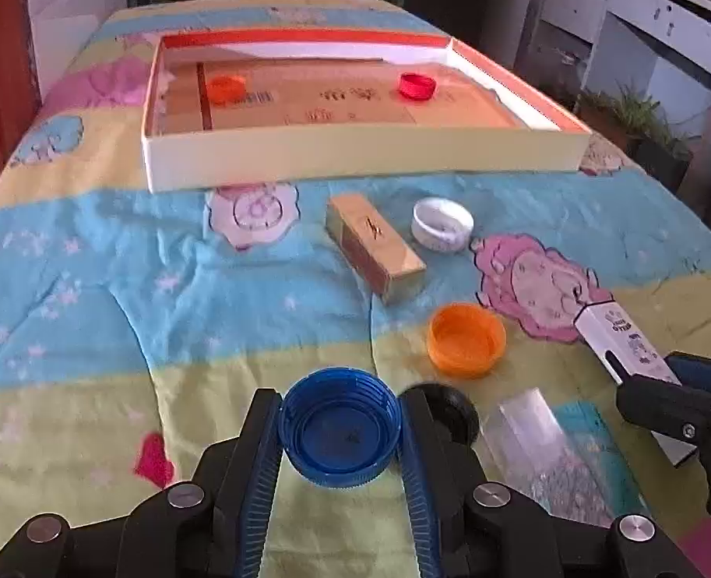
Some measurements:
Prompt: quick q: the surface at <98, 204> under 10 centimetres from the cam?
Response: No

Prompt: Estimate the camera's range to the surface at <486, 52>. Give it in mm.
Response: Approximately 2478 millimetres

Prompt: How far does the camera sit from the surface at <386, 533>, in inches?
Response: Approximately 5 inches

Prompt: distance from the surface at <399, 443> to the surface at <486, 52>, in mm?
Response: Approximately 2848 millimetres

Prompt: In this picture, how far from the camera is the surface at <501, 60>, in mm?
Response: Approximately 2390 millimetres

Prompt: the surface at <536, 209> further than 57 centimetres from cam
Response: No

